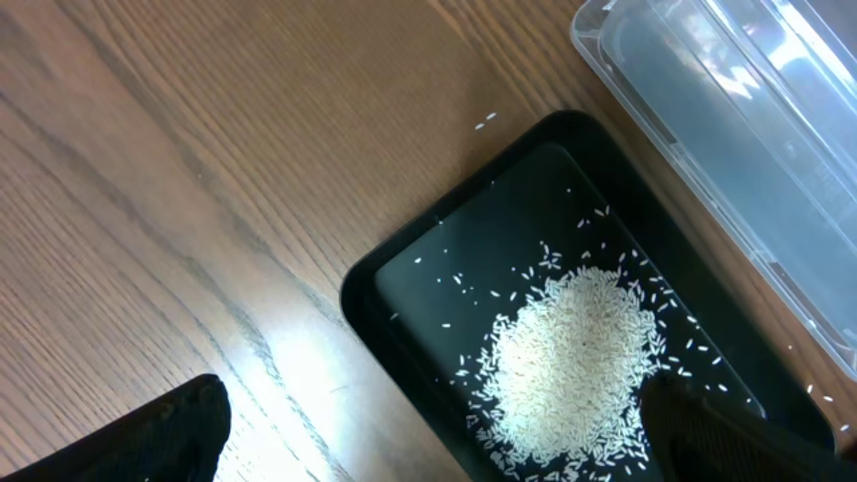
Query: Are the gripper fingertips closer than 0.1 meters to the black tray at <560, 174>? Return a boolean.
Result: false
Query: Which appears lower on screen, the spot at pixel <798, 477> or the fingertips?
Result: the spot at pixel <798, 477>
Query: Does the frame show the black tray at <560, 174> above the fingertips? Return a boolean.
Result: true
